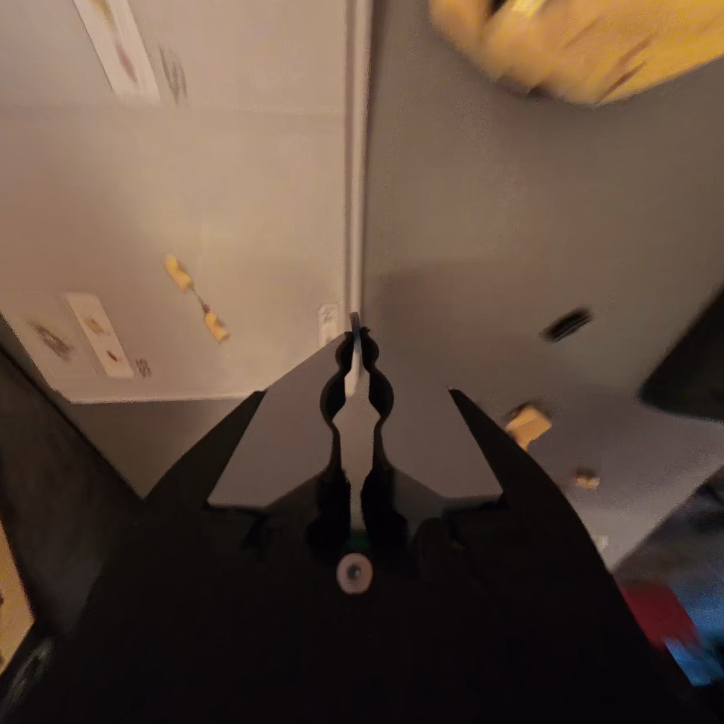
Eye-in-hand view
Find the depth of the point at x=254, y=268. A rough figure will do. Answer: Around 0.16 metres
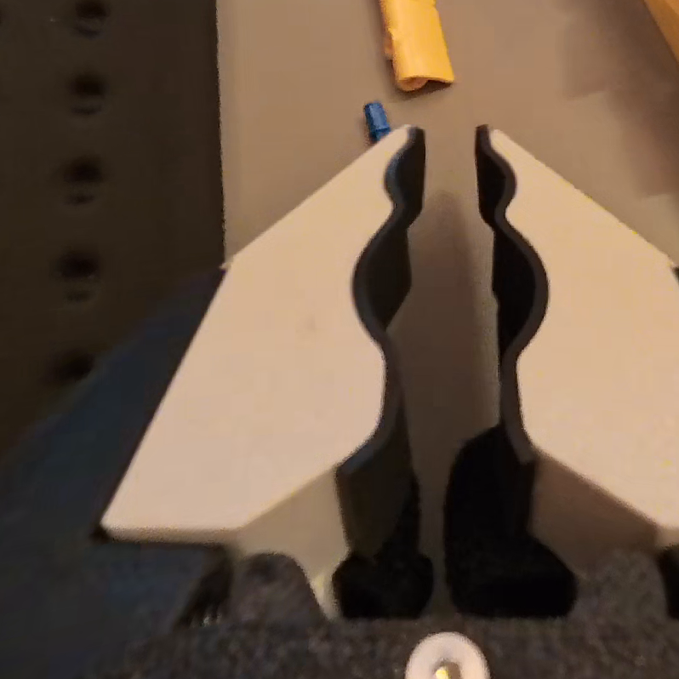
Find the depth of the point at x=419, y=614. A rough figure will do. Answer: Around 0.15 metres
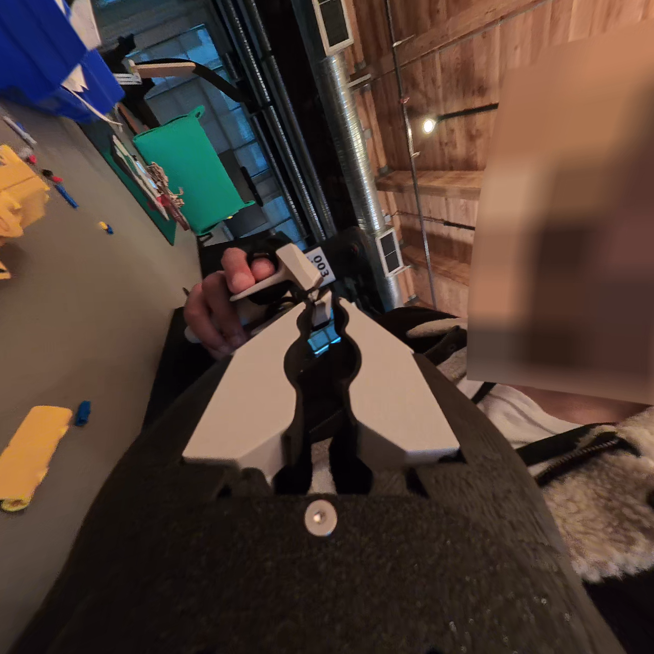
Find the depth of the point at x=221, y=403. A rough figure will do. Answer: Around 0.08 metres
